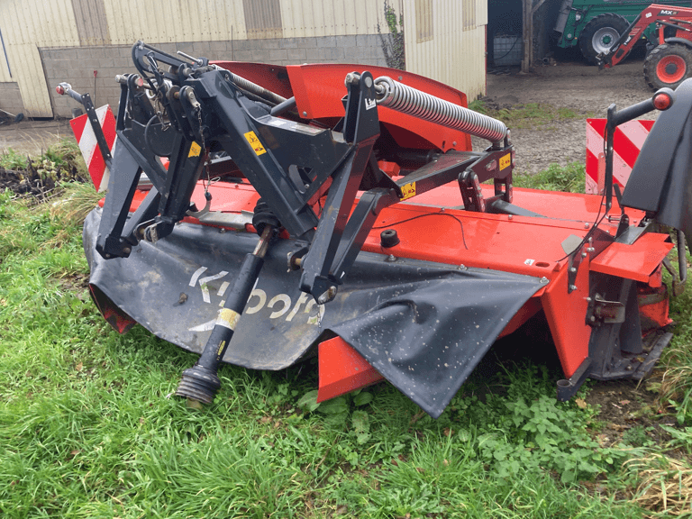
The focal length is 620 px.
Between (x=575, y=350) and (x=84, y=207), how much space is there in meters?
4.20

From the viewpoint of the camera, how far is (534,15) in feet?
45.7

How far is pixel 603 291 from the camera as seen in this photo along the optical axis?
9.19 ft

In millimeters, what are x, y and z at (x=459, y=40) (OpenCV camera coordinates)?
(1840, -3534, 9899)

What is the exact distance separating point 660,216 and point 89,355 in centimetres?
290

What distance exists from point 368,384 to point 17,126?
10.1m

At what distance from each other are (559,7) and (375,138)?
551 inches

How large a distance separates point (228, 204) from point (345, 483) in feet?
6.75

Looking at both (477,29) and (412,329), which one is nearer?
(412,329)

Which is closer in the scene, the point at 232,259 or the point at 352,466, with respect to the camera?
the point at 352,466

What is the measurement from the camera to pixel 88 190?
5535 millimetres

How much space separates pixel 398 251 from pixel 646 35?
12483 millimetres

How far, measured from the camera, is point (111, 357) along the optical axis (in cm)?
328

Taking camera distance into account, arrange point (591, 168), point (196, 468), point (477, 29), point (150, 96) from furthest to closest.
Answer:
point (477, 29)
point (591, 168)
point (150, 96)
point (196, 468)

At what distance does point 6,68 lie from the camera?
10880mm

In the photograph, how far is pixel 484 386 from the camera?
2807 millimetres

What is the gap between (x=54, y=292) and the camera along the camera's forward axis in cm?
400

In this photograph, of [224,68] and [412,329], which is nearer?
[412,329]

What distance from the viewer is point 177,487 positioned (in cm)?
232

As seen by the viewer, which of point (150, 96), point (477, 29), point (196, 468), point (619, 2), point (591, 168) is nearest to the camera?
point (196, 468)

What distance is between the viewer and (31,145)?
27.8 ft

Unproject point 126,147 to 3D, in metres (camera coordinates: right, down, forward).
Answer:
(-1.07, -0.55, 3.12)

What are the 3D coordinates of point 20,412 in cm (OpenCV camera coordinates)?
(-139, 66, 275)
